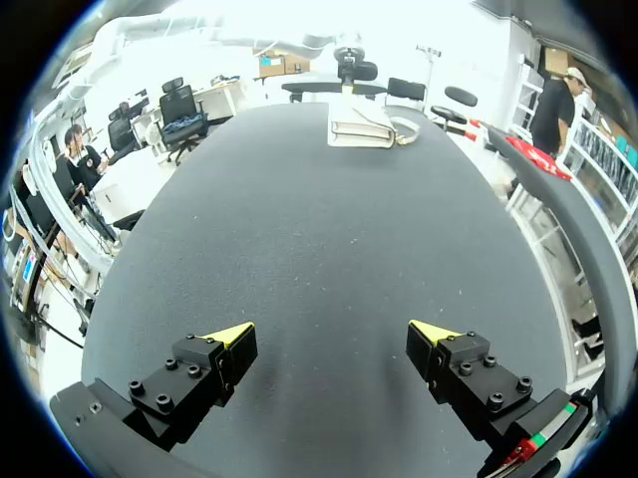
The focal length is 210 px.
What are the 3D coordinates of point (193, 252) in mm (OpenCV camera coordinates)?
(-167, 6, 220)

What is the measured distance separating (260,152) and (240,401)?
15.80 inches

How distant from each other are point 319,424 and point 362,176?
32.6 centimetres

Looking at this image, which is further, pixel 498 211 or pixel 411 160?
pixel 411 160

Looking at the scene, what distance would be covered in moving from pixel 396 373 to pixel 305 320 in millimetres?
94

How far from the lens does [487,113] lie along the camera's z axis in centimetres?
210.5

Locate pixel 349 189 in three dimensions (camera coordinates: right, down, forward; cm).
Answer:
(2.7, -8.3, 29.7)

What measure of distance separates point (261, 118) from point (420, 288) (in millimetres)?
625

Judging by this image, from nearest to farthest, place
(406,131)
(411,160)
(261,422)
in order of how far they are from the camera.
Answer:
(261,422), (411,160), (406,131)

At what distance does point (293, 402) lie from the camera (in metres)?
0.133

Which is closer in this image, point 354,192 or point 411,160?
point 354,192

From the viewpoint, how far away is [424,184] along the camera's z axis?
1.048 ft

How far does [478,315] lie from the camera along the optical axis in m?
0.180

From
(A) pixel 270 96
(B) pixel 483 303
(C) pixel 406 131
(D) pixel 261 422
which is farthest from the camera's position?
(A) pixel 270 96

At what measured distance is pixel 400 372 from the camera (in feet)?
0.493

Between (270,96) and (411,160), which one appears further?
(270,96)

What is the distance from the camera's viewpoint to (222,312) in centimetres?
17.8

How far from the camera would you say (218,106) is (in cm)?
230.4

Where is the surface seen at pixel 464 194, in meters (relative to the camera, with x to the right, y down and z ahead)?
(0.237, -0.094, 0.314)

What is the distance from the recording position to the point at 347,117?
0.372 m

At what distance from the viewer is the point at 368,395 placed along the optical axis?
139mm

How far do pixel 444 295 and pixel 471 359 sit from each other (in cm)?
14.8

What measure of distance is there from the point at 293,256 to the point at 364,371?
135 mm
